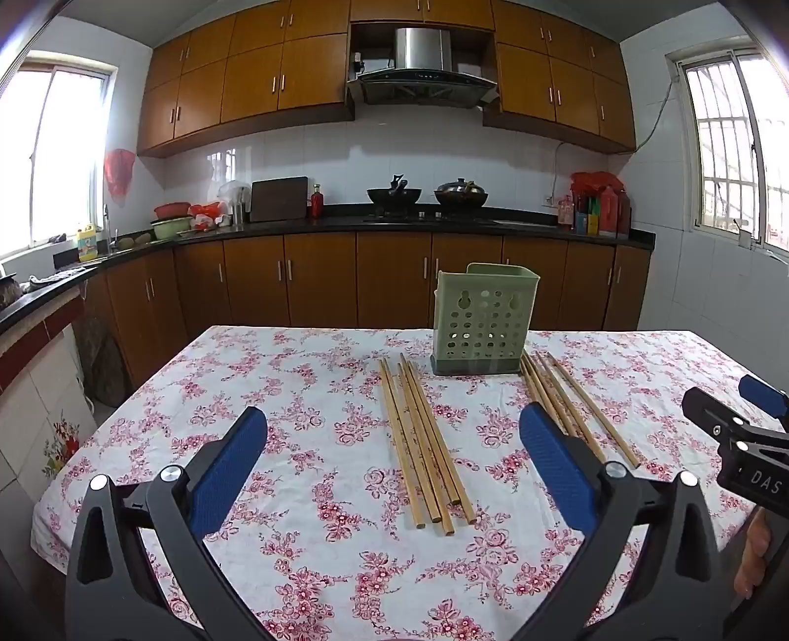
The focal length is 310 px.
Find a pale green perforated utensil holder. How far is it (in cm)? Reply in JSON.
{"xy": [481, 323], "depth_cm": 38.4}
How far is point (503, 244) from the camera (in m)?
1.483
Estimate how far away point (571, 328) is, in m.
1.657
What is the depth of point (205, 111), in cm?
132.3
